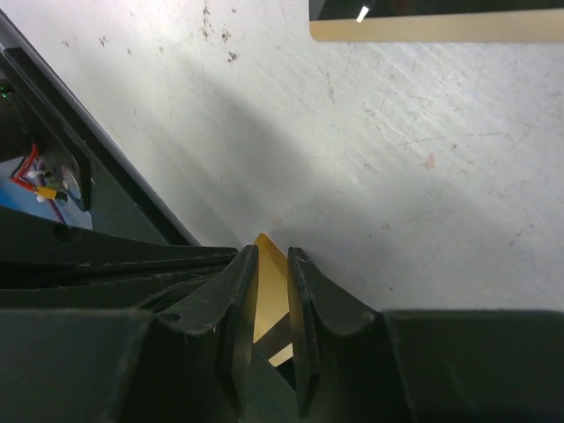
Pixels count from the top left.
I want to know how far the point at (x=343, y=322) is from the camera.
Roughly 2.8 inches.
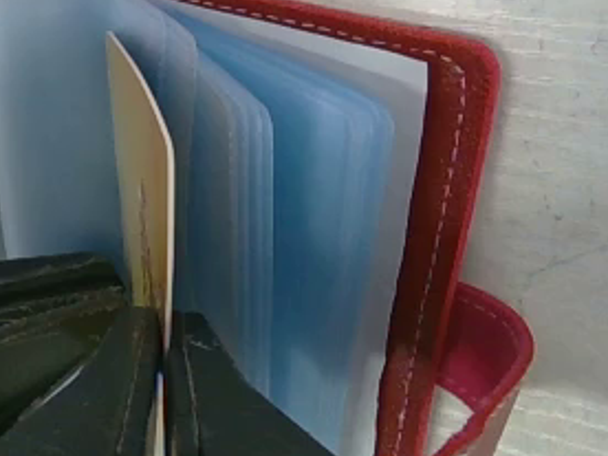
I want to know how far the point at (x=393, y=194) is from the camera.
Roughly 5.6 inches.
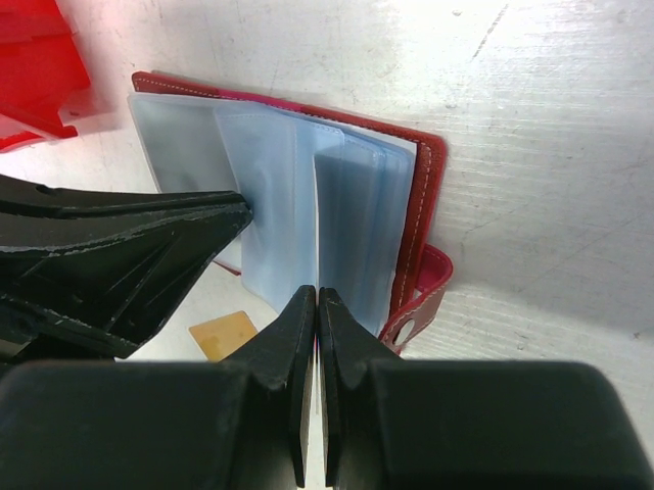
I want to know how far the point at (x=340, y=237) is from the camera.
Roughly 6.5 inches.
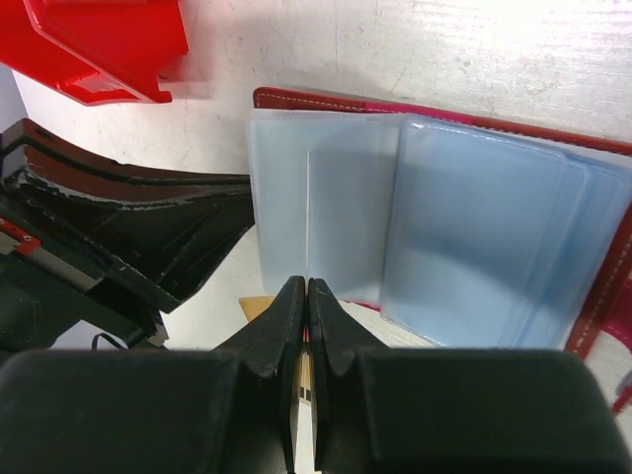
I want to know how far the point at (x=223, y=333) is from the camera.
Roughly 14.2 inches.
